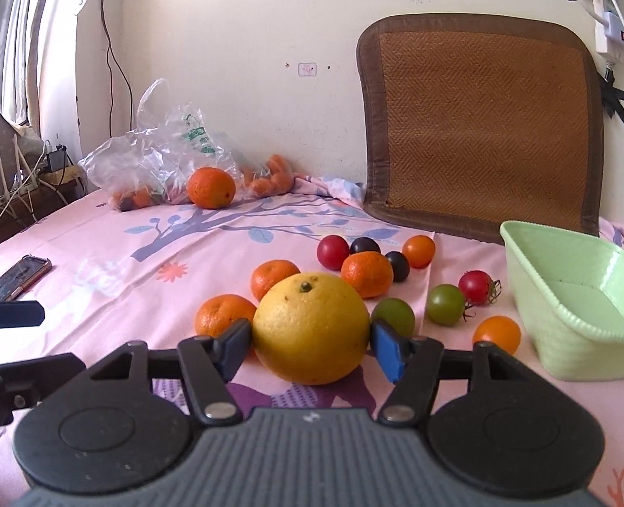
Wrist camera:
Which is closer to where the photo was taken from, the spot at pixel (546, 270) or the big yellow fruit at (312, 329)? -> The big yellow fruit at (312, 329) is nearer the lens.
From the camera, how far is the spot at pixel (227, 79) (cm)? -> The camera is 50.3 cm from the spot at pixel (227, 79).
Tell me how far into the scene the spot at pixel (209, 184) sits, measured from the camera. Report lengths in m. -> Depth: 0.398 m.
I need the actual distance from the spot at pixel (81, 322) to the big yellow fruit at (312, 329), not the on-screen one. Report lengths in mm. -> Roughly 197 mm.
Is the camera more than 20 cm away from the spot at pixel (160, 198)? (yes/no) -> Yes
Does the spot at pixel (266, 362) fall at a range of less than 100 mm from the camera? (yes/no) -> No
